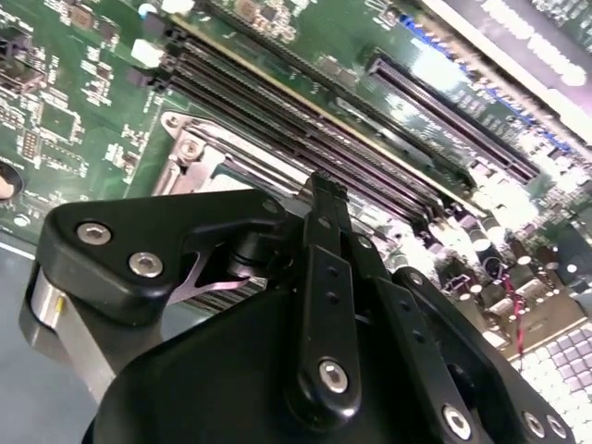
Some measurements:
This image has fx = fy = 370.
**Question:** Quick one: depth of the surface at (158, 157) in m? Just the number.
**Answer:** 0.174

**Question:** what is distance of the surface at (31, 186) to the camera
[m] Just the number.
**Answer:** 0.189

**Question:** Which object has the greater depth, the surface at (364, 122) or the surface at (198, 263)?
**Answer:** surface at (364, 122)

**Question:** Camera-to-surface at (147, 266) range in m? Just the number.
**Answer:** 0.071

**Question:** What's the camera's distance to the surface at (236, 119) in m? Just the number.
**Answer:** 0.156

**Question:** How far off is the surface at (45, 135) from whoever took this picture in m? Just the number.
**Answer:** 0.171

